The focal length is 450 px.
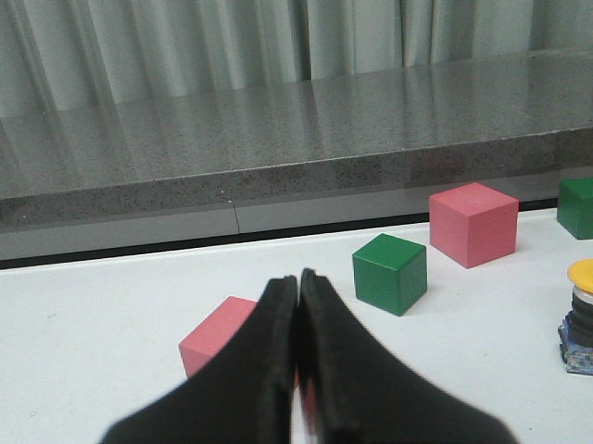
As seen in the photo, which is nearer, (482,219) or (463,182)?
(482,219)

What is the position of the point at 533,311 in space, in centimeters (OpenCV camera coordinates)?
(20.0, 9.3, 38.8)

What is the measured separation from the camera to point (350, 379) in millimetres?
71

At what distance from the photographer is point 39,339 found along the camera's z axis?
1.459ft

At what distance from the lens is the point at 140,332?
1.421 feet

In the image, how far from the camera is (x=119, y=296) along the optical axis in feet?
1.631

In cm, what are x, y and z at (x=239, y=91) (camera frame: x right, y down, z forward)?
(-14.1, -27.0, 111.3)

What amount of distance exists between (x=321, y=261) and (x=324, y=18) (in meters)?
0.777

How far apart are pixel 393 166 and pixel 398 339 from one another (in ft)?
0.708

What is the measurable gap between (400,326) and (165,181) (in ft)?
1.026

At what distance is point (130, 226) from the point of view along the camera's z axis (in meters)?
0.573

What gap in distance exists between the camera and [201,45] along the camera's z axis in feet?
3.767

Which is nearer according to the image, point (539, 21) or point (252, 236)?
point (252, 236)

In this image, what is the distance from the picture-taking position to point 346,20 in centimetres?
110.9

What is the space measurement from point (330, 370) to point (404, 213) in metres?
0.502

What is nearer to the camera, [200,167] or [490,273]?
[490,273]

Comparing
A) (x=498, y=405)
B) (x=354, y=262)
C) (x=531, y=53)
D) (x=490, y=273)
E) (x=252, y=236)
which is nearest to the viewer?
(x=498, y=405)

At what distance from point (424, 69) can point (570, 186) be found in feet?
1.997

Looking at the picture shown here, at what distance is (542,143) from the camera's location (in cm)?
51.2

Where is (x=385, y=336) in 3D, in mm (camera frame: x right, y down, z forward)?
(75, 114, 385)

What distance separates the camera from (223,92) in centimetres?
111.1

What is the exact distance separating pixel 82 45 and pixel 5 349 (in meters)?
0.906

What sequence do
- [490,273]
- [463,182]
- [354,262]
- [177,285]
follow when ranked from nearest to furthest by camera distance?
[354,262] < [490,273] < [177,285] < [463,182]
